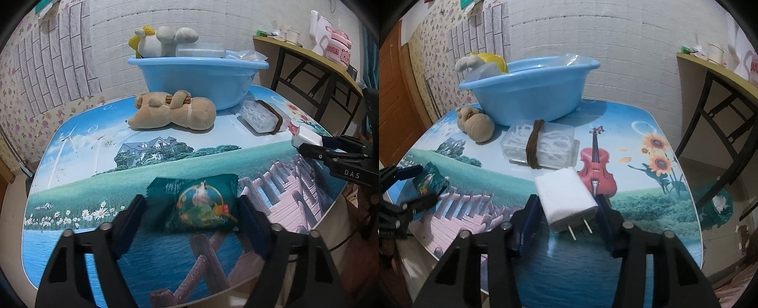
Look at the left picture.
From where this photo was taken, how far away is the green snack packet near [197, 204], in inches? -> I'd say 4.3 in.
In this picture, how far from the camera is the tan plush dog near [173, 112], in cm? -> 17.2 cm, roughly.
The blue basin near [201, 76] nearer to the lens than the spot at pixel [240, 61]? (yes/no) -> No
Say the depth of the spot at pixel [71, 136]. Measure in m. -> About 0.202 m.
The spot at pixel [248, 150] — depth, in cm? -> 17.1 cm.
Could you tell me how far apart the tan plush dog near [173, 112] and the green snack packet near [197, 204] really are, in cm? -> About 11.4 cm.
